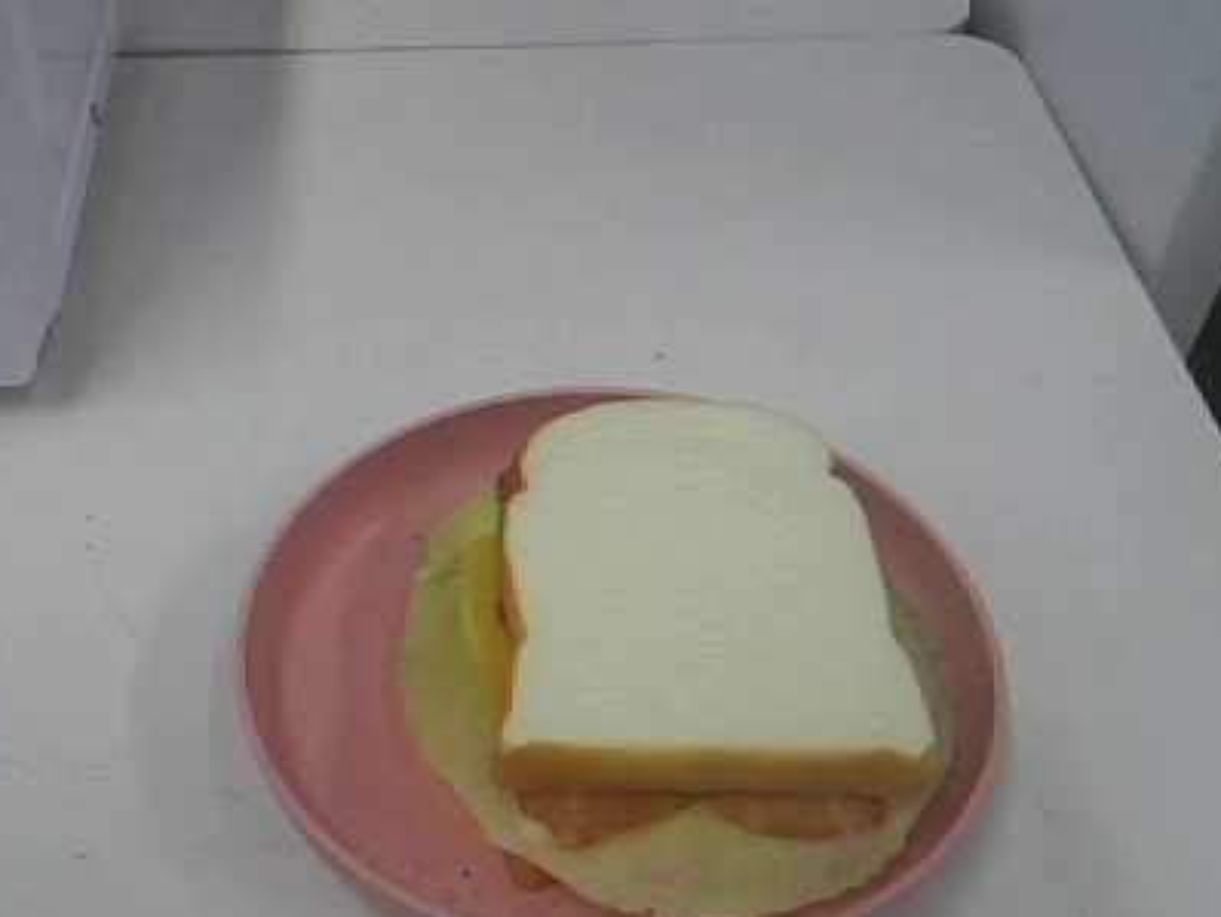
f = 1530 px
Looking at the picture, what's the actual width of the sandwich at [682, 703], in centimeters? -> 13
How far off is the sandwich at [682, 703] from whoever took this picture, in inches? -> 15
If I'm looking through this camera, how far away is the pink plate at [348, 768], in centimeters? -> 43
